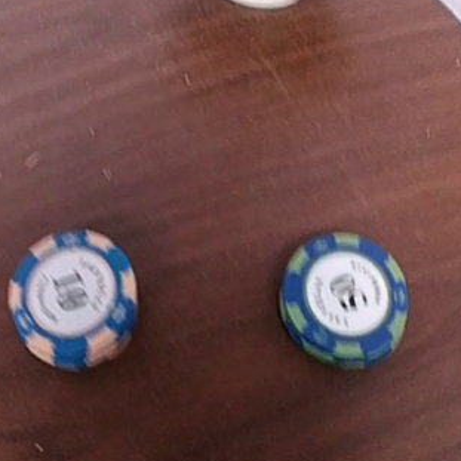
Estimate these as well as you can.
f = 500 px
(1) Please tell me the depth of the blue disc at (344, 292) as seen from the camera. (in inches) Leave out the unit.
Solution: 5.9
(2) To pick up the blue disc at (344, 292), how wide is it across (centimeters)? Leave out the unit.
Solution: 4.0
